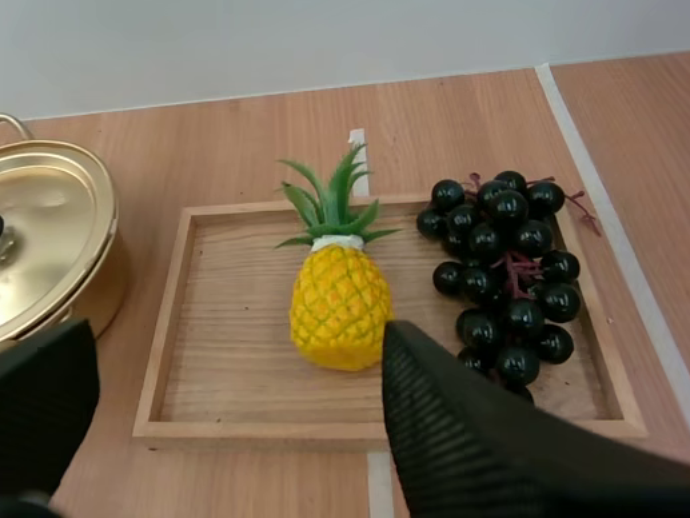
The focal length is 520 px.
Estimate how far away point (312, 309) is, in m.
0.268
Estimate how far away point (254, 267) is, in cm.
35.5
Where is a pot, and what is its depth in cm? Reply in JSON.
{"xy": [4, 250], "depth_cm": 31.2}
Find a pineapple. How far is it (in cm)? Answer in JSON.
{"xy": [342, 298], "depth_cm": 26.6}
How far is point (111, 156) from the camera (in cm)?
46.3
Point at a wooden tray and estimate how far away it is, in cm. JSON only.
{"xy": [230, 383], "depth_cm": 30.7}
